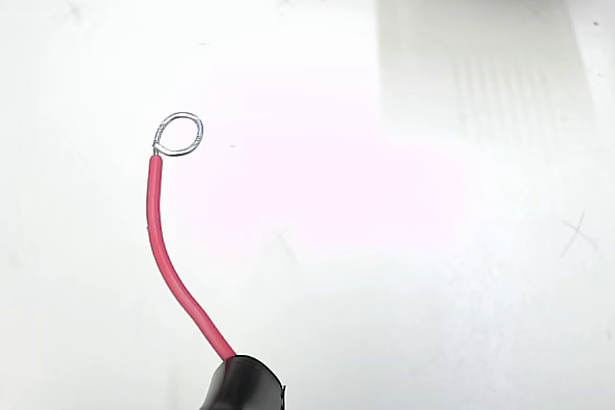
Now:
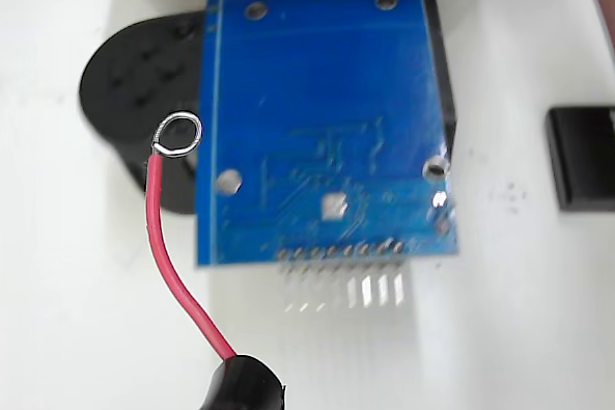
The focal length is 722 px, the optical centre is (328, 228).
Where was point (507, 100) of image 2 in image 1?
out of view
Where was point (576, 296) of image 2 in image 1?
out of view
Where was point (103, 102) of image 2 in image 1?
out of view
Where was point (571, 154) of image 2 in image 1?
out of view
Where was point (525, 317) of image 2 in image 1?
out of view
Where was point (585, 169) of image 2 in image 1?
out of view
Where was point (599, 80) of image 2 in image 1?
out of view
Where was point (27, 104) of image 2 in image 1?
out of view
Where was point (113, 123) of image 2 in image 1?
out of view
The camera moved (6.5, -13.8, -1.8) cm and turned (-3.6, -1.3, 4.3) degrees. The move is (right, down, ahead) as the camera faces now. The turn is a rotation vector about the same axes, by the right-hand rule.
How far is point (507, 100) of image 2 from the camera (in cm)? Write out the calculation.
In image 1: out of view, so can't triangulate
Estimated depth ≈ 33.3 cm
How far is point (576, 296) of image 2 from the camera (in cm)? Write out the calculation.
In image 1: out of view, so can't triangulate
Estimated depth ≈ 29.5 cm
